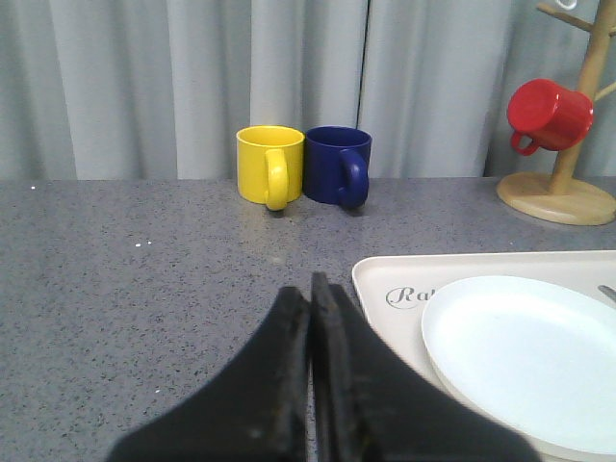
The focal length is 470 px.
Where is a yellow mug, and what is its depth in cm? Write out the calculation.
Location: (270, 149)
Edge pixels: (238, 167), (302, 167)
Size in pixels = 302 - 238 = 64 px
Physical size ≈ 8.4 cm
Depth = focal length · physical size / size in pixels = 470 · 8.4 / 64 = 61.7 cm
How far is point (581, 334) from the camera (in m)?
0.397
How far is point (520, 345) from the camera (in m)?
0.387
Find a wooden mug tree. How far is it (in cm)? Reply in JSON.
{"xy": [556, 197], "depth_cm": 63.4}
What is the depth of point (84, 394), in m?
0.330
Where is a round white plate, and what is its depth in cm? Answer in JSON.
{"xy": [521, 346], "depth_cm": 38.6}
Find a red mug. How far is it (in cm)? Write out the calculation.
Location: (552, 115)
Edge pixels: (545, 78), (555, 150)
Size in pixels = √((555 - 545)² + (150 - 78)²) = 73 px
Physical size ≈ 8.7 cm
Depth = focal length · physical size / size in pixels = 470 · 8.7 / 73 = 56.0 cm
